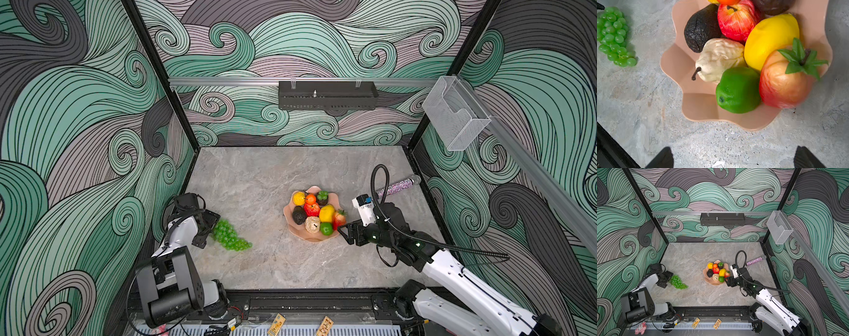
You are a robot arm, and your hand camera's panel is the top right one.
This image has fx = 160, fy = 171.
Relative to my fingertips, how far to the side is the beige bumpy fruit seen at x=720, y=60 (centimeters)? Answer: 1.3 centimeters to the left.
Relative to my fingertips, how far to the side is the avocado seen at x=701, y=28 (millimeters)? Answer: 44 millimeters to the left.
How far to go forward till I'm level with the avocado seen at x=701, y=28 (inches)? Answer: Approximately 7.0 inches.
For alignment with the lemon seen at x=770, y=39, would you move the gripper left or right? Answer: Right.
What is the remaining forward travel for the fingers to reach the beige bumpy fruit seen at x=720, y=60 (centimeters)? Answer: Approximately 12.7 centimeters.
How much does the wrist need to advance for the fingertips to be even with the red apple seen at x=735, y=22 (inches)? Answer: Approximately 6.4 inches.
